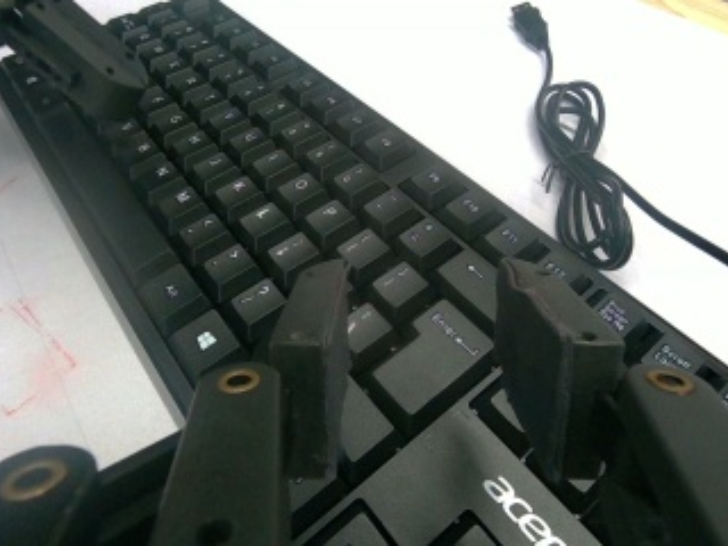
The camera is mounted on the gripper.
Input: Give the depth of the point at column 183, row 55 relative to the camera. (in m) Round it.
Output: About 0.25 m.
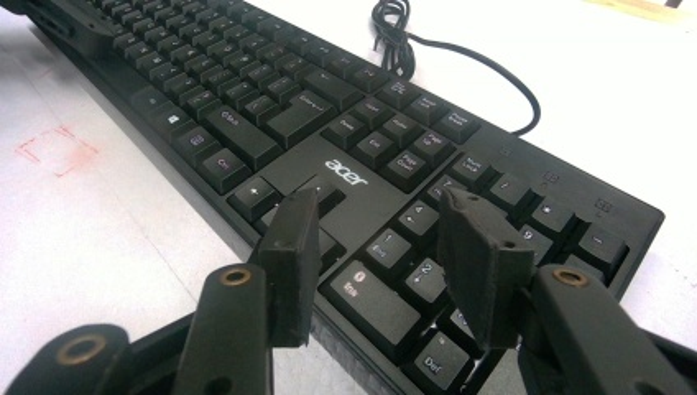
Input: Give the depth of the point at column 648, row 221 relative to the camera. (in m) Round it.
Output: About 0.14 m.
